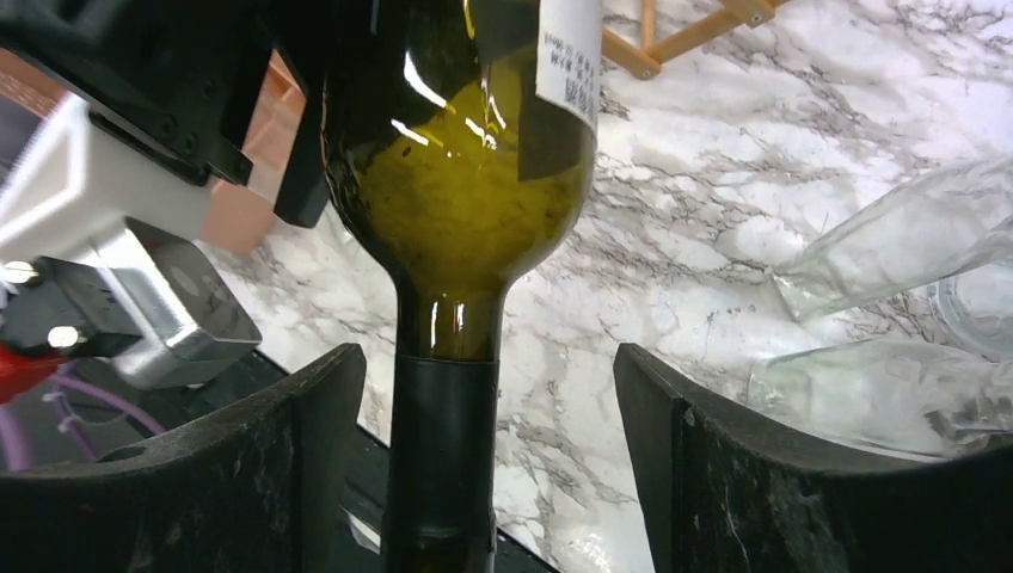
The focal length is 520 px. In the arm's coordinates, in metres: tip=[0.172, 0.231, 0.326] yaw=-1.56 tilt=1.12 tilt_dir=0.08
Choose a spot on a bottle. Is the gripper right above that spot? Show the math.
Bottle: at (462, 82)
Spot straight below the gripper: (491, 355)
Error right in the image ≈ 0.002 m
Error up in the image ≈ 0.053 m
Image right, in the arm's axes = (cos(yaw), sin(yaw)) = (cos(-1.56), sin(-1.56)) = (0.011, -1.000)
Image up, in the arm's axes = (-sin(yaw), cos(yaw)) = (1.000, 0.011)
Move = error right * image right + error up * image up = 0.002 * (0.011, -1.000) + 0.053 * (1.000, 0.011) = (0.053, -0.001) m
Goal = tip + move = (0.172, 0.231) + (0.053, -0.001) = (0.225, 0.230) m
Length of the move = sqrt(0.053^2 + (-0.001)^2) = 0.053 m
Lined up (within 0.02 m)? 0.053 >= 0.02, so no
